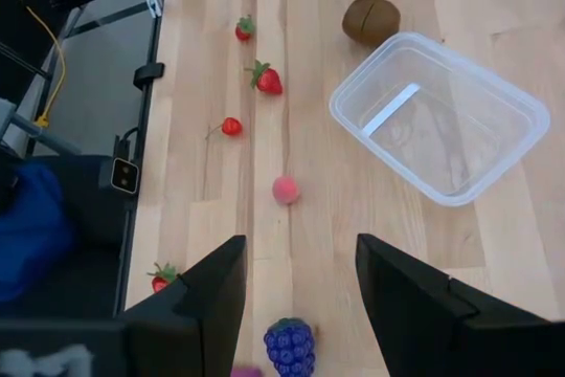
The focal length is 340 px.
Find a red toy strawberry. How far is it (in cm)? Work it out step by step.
Position in the image: (265, 76)
Opposite edges: (262, 63), (268, 93)
Span in the image = sqrt((268 - 262)^2 + (93 - 63)^2) = 31 px
Actual span ≈ 3.9 cm
Distance from the camera = focal length * actual span / span in the image = 340 * 3.9 / 31 = 42.8 cm
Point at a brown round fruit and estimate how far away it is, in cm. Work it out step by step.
Position in the image: (373, 16)
Opposite edges: (342, 23), (399, 23)
Span in the image = 399 - 342 = 57 px
Actual span ≈ 6.4 cm
Distance from the camera = focal length * actual span / span in the image = 340 * 6.4 / 57 = 38.2 cm
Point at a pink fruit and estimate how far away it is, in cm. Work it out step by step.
Position in the image: (284, 189)
Opposite edges: (279, 178), (291, 203)
Span in the image = sqrt((291 - 279)^2 + (203 - 178)^2) = 28 px
Actual span ≈ 3.1 cm
Distance from the camera = focal length * actual span / span in the image = 340 * 3.1 / 28 = 37.6 cm
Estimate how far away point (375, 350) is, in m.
0.325
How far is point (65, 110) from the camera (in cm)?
202.2
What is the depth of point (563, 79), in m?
0.330
